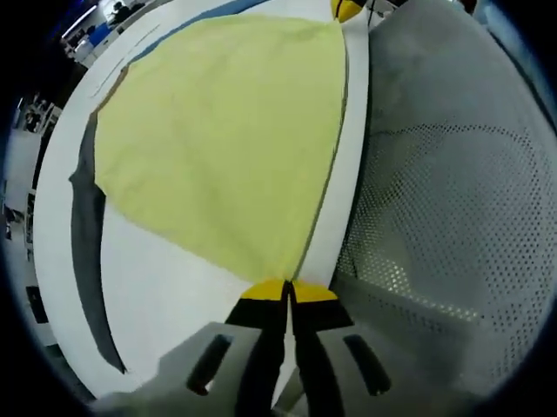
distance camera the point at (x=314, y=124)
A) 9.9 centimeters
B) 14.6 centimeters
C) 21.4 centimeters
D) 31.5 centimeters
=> B
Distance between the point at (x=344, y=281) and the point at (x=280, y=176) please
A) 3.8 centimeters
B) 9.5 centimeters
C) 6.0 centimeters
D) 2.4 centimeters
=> B
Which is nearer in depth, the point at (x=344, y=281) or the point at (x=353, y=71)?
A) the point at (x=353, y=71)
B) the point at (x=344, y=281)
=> B
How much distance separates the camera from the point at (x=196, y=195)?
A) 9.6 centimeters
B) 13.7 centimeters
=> B
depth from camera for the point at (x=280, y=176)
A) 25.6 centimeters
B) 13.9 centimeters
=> B
